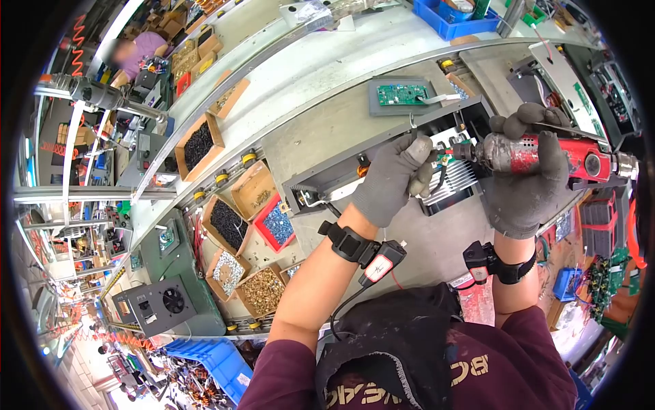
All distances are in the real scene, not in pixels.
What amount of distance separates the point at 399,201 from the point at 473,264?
13.1cm

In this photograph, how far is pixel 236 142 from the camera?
2.129 ft

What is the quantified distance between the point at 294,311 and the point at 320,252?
0.302 feet

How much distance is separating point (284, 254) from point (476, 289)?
644 millimetres

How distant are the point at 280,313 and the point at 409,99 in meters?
0.548

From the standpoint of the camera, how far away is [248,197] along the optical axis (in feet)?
2.365

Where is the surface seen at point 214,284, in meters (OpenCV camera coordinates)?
(-0.517, 0.328, 0.763)

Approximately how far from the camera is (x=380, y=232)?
0.526 metres

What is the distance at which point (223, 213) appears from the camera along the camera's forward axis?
74.5 cm

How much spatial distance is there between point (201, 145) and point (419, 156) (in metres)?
0.771

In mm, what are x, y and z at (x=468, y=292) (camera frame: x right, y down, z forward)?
(396, 243, 486)

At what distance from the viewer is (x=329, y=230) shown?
278 millimetres

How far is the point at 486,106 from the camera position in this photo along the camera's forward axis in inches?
11.02

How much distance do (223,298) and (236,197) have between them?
0.450 meters

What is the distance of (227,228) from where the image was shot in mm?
742

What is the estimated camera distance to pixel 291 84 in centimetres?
59.0

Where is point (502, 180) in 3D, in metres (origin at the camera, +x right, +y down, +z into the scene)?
(0.171, -0.029, 0.160)

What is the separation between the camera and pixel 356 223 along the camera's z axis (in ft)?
0.849
